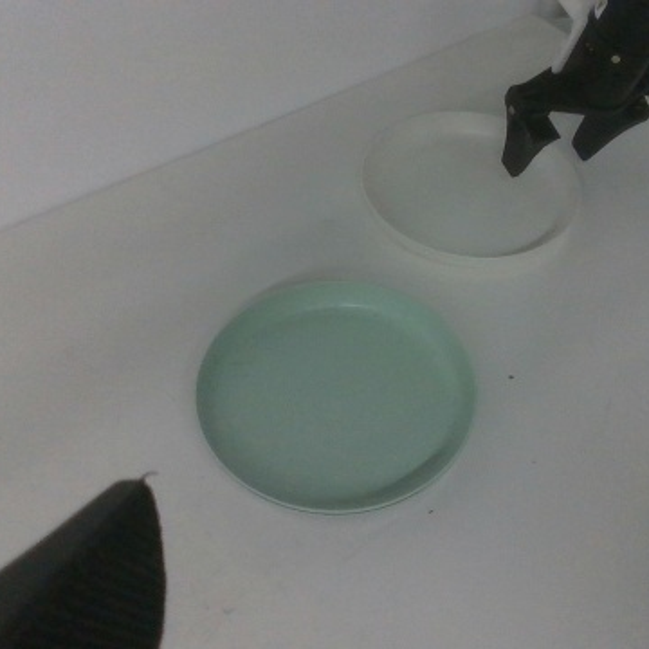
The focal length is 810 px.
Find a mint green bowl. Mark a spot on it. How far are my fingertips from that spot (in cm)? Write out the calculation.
Where the fingertips would meet: at (416, 524), depth ≈ 11.9 cm
Mint green bowl: at (336, 377), depth ≈ 56.5 cm
Forward = object depth - fingertip depth = 56.5 - 11.9 = 44.6 cm
Right of the fingertips ≈ -4.2 cm
Down from the fingertips ≈ 0.5 cm
Distance = √(forward² + right² + down²) = √(44.6² + (-4.2)² + 0.5²) = 44.8 cm
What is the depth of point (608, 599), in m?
0.480
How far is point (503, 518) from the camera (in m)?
0.509
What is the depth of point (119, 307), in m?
0.603
